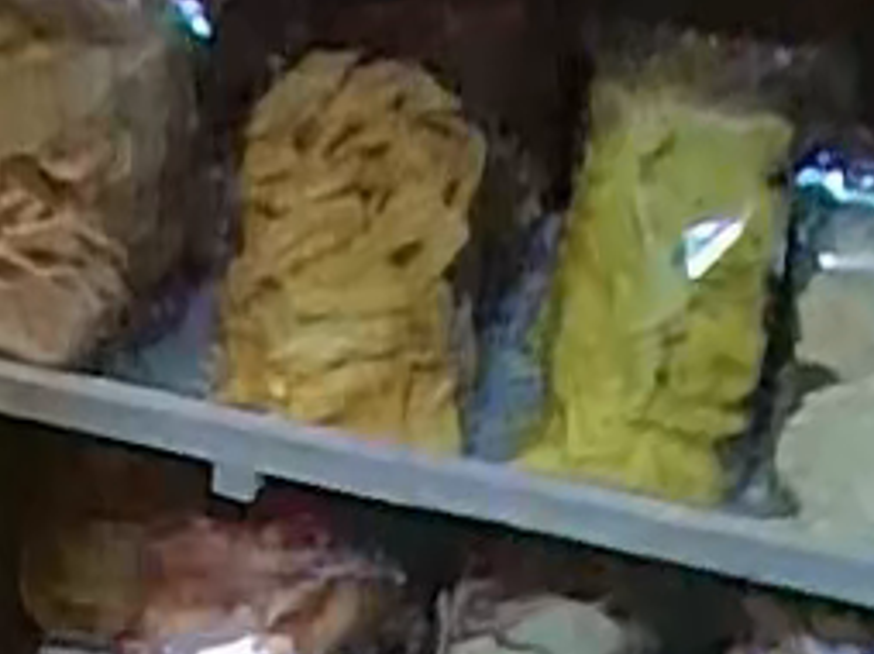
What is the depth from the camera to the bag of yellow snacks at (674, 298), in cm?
100.0
